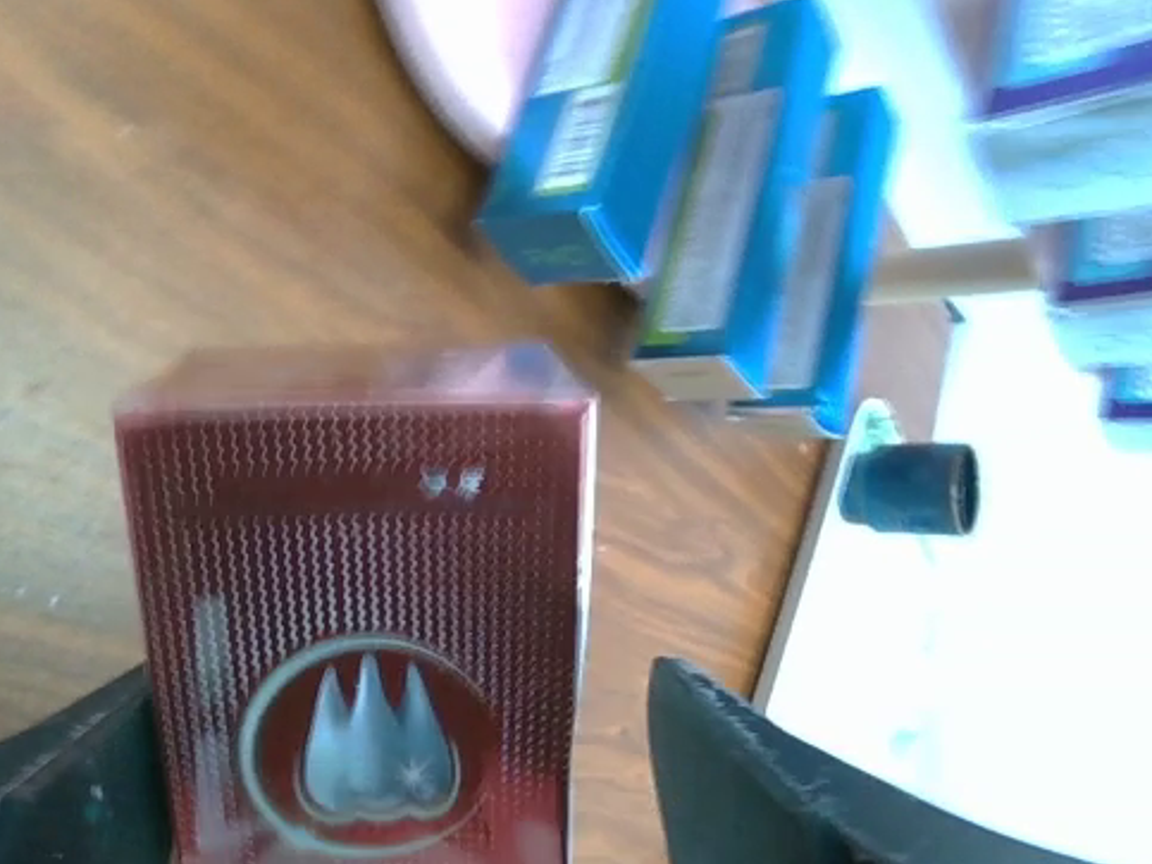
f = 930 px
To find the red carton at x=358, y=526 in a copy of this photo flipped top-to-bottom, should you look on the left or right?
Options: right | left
left
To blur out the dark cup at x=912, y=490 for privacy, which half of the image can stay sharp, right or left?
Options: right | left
left
